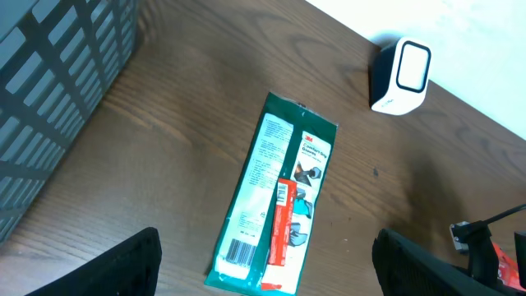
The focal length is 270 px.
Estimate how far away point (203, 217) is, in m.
0.369
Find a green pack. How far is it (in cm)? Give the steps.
Location: (294, 136)
Endpoints: (236, 188), (313, 212)
Span in pixels = √((313 - 236)² + (212 - 188)²) = 81 px
Actual span ≈ 12.7 cm
Distance from the camera = focal length × actual span / span in pixels = 270 × 12.7 / 81 = 42.3 cm
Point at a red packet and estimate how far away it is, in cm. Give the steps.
Location: (288, 191)
Endpoints: (278, 264), (287, 180)
Span in pixels = √((287 - 278)² + (264 - 180)²) = 84 px
Actual span ≈ 12.1 cm
Distance from the camera = focal length × actual span / span in pixels = 270 × 12.1 / 84 = 38.9 cm
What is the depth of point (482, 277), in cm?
35.8
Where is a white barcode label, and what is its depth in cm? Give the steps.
Location: (242, 250)
Endpoints: (228, 249), (252, 257)
Span in pixels = √((252 - 228)² + (257 - 249)²) = 25 px
Actual span ≈ 3.6 cm
Distance from the camera = focal length × actual span / span in pixels = 270 × 3.6 / 25 = 38.9 cm
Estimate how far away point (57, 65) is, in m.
0.199
